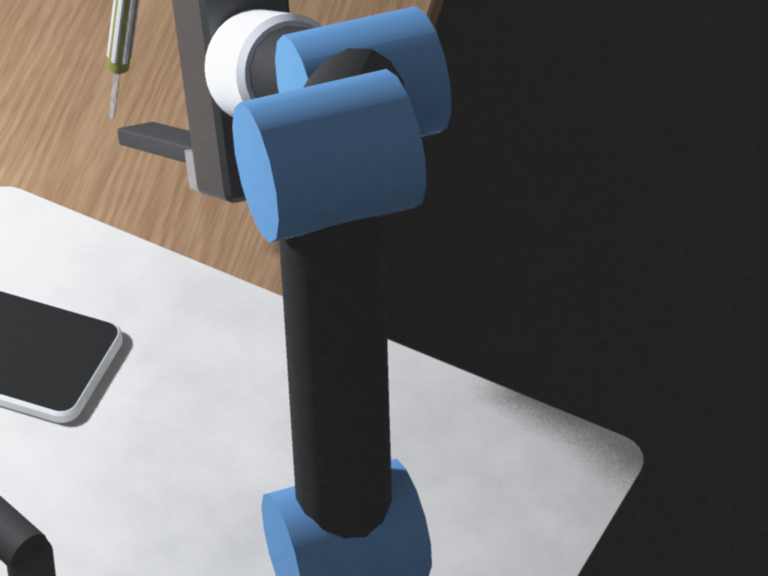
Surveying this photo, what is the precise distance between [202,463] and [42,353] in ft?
0.361

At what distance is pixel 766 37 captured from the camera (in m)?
2.482

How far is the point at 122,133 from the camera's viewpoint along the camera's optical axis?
48.67 inches

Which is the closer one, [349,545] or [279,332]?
[349,545]

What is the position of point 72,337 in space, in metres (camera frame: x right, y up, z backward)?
(-0.165, -0.026, -1.238)

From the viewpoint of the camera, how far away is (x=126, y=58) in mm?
1242

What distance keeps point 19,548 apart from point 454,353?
126.5cm

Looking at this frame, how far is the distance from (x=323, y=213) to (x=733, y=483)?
4.041 feet

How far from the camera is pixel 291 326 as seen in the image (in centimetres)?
93.8

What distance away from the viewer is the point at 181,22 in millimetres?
1101

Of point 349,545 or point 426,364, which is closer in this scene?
point 349,545

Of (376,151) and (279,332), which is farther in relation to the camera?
(279,332)

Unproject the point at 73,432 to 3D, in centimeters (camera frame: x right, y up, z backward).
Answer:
(-15.9, -7.4, -120.3)

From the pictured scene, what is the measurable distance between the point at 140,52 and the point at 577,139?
3.294 ft

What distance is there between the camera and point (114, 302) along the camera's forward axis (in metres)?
1.268

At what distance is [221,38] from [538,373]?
1.106 m

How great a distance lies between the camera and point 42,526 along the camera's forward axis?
116.0 cm

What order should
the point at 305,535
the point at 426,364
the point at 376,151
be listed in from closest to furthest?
1. the point at 376,151
2. the point at 305,535
3. the point at 426,364

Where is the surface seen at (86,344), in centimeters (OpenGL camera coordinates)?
(-15.7, -3.0, -123.5)

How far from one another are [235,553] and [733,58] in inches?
56.10

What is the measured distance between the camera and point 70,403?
1.206m

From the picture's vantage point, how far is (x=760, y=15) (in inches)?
98.73

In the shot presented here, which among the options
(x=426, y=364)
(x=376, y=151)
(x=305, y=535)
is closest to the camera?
(x=376, y=151)
